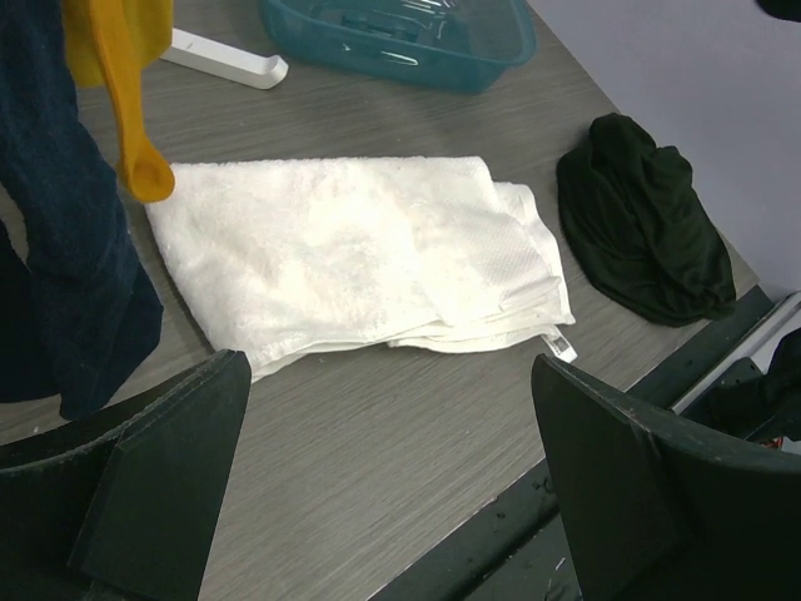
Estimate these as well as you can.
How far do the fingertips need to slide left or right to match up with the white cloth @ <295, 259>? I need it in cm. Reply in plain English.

The lateral move that lines the hand up with the white cloth @ <295, 259> is 8.2 cm to the left.

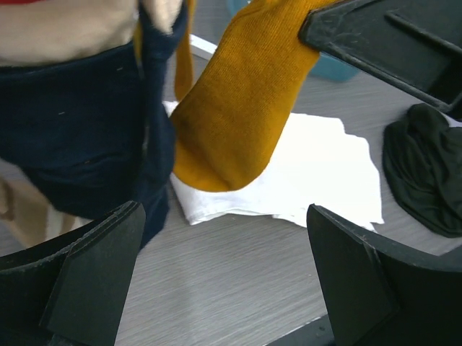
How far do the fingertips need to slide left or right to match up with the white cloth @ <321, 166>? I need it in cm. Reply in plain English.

The lateral move that lines the hand up with the white cloth @ <321, 166> is 16.2 cm to the right.

